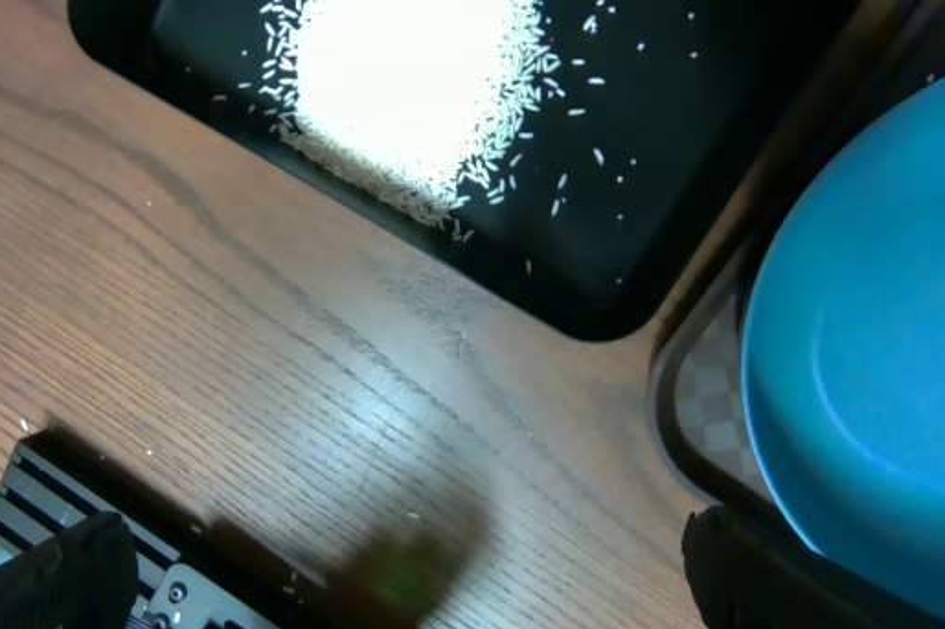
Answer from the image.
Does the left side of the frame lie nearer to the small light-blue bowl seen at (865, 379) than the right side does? no
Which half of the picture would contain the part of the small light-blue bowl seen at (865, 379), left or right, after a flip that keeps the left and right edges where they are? right
